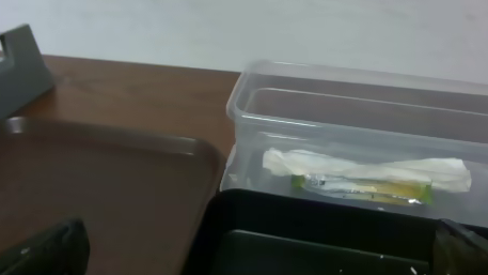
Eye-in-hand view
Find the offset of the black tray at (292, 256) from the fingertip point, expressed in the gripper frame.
right 1.2 in, down 6.0 in and forward 5.7 in

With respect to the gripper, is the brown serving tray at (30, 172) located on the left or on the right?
left

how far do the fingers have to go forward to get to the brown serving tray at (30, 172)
9.0 in

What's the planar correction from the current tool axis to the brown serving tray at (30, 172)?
left 9.2 in and down 4.9 in

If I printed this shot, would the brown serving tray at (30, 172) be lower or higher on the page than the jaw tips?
higher

